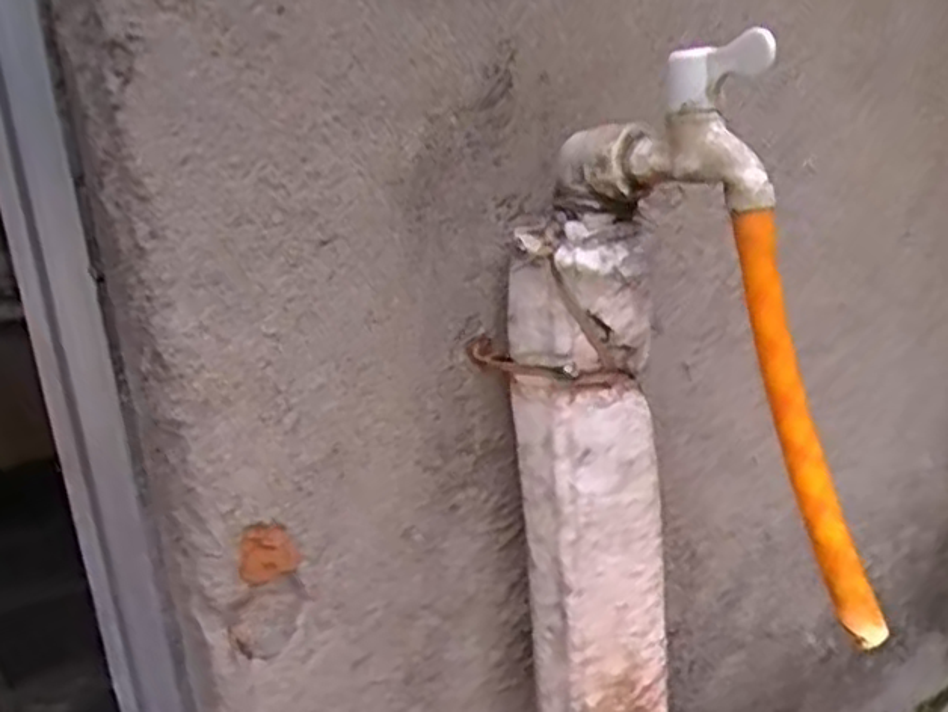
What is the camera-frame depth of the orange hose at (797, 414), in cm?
42.4
